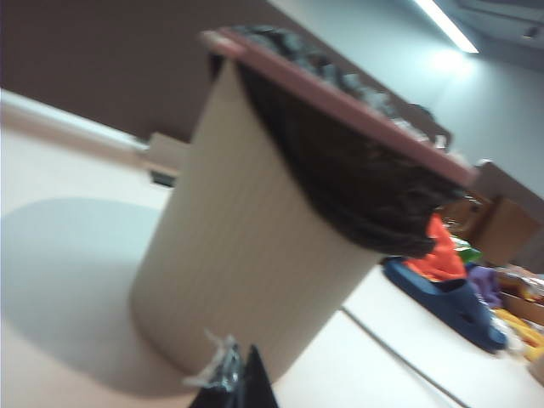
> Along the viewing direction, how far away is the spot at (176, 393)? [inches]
roughly 12.5 in
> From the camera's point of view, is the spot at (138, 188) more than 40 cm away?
yes
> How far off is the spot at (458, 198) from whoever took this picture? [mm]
roughly 283 mm
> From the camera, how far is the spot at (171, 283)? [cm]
roughly 32.0 cm
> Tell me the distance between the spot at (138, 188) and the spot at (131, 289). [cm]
roughly 24.8 cm
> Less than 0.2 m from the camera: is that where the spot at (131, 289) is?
no
